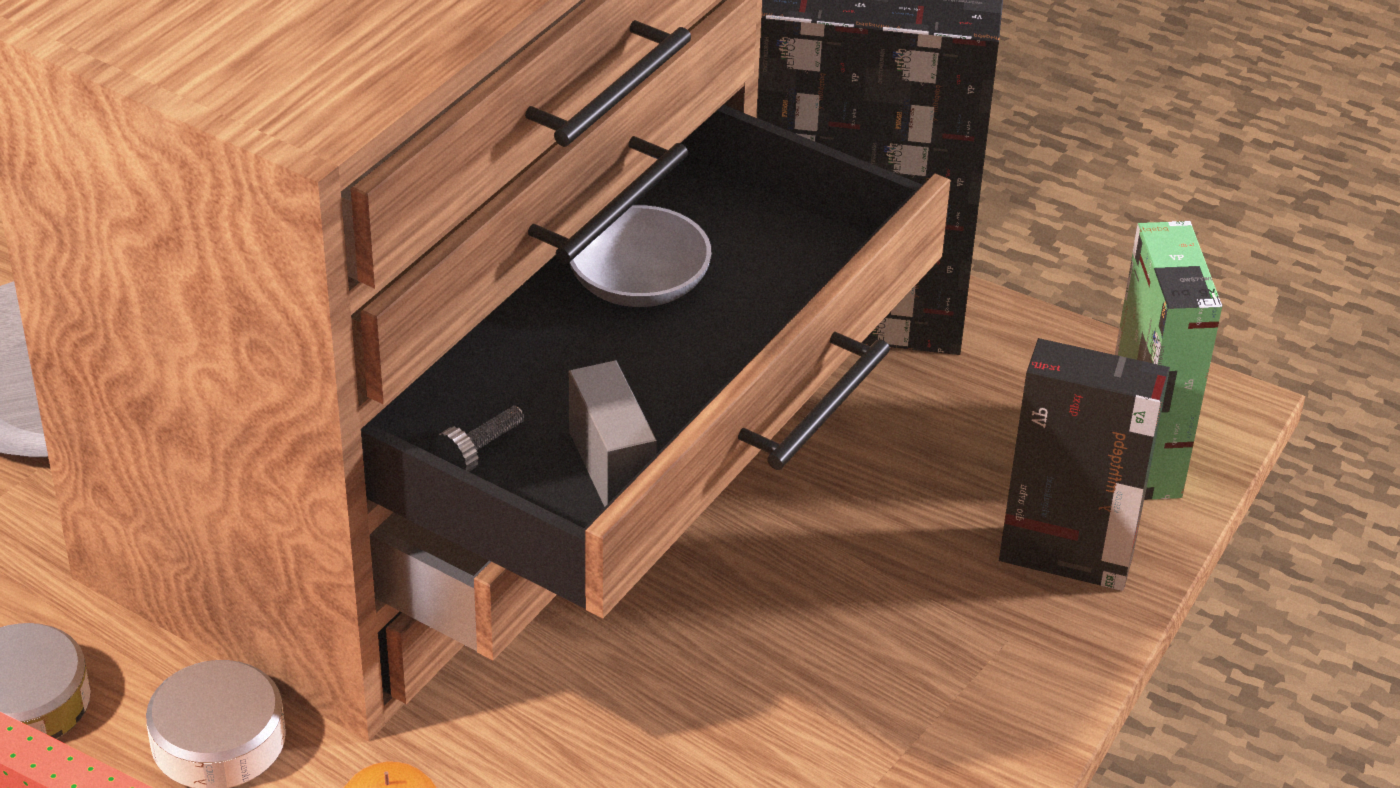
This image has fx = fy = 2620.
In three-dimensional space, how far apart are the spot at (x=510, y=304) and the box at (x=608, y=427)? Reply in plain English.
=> As the crow flies, the spot at (x=510, y=304) to the box at (x=608, y=427) is 0.19 m.
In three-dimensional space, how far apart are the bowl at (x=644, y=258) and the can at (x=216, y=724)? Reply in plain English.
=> As the crow flies, the bowl at (x=644, y=258) to the can at (x=216, y=724) is 0.41 m.
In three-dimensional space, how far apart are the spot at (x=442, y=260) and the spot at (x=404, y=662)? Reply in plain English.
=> As the crow flies, the spot at (x=442, y=260) to the spot at (x=404, y=662) is 0.29 m.
